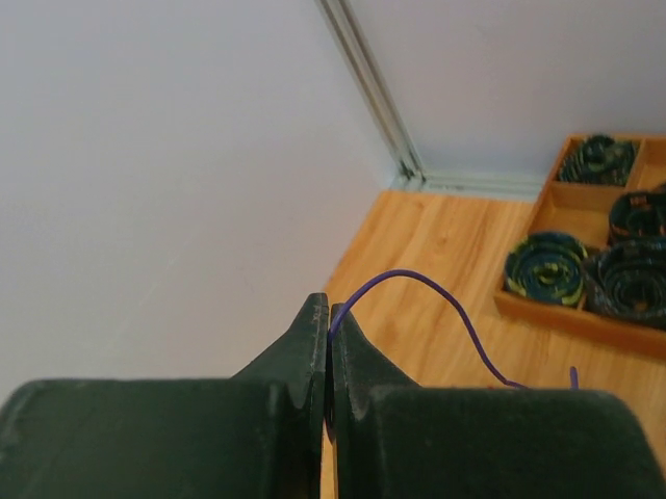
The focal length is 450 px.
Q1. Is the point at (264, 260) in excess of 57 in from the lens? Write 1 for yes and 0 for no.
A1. 0

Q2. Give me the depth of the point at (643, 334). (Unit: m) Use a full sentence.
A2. The camera sees the point at (643, 334) at a depth of 0.409 m.

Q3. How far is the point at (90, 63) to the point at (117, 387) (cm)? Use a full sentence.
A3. The 3D distance between the point at (90, 63) and the point at (117, 387) comes to 46.0 cm.

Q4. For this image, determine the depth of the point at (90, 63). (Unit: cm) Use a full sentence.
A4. The camera sees the point at (90, 63) at a depth of 40.6 cm.

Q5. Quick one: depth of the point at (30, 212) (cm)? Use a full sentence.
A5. The point at (30, 212) lies at roughly 39.0 cm from the camera.

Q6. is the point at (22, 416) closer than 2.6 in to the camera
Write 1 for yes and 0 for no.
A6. 1

